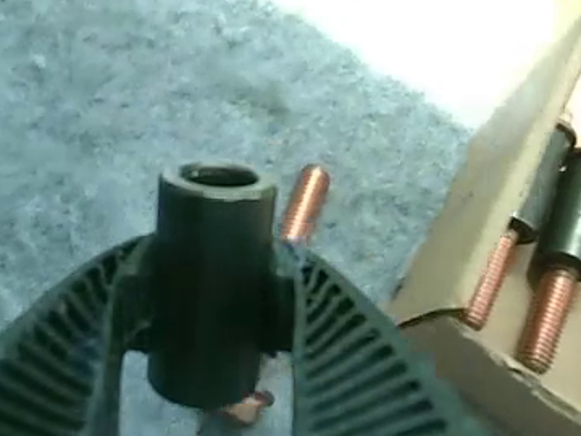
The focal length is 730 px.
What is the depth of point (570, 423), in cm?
16.5
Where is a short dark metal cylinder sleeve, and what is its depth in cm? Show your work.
Location: (208, 255)
Edges: (203, 407), (214, 165)
Size in the image = sqrt((214 - 203)**2 + (407 - 165)**2) = 242 px
Actual size ~ 4.0 cm
Distance from the camera = focal length * actual size / size in the image = 730 * 4.0 / 242 = 12.1 cm
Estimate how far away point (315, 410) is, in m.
0.09
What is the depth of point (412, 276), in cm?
20.4
